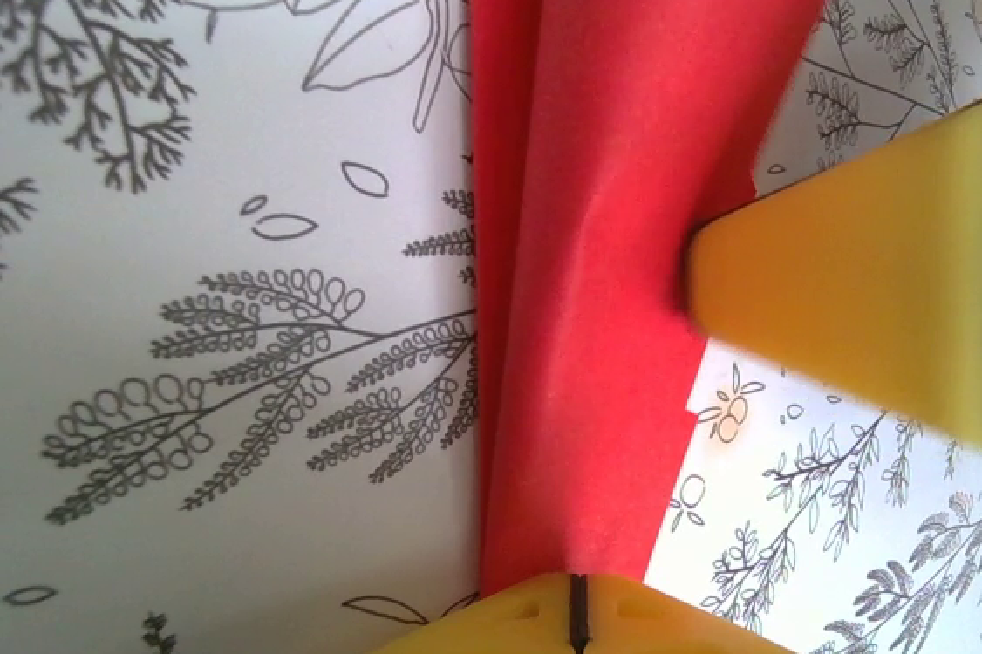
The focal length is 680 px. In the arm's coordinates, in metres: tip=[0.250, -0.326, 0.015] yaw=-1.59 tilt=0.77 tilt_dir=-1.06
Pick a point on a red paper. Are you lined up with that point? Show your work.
Red paper: pixel (665, 51)
Going straight down, the gripper lands at: (560, 598)
Offset right in the image ≈ 0.006 m
Offset up in the image ≈ 0.072 m
Image right, in the arm's axes = (cos(yaw), sin(yaw)) = (cos(-1.59), sin(-1.59)) = (-0.019, -1.000)
Image up, in the arm's axes = (-sin(yaw), cos(yaw)) = (1.000, -0.019)
Move = offset right * image right + offset up * image up = 0.006 * (-0.019, -1.000) + 0.072 * (1.000, -0.019) = (0.072, -0.007) m
New position = tip + move = (0.250, -0.326) + (0.072, -0.007) = (0.322, -0.333) m
Distance to move = sqrt(0.072^2 + (-0.007)^2) = 0.072 m
Lined up (within 0.02 m)? 0.072 >= 0.02, so no
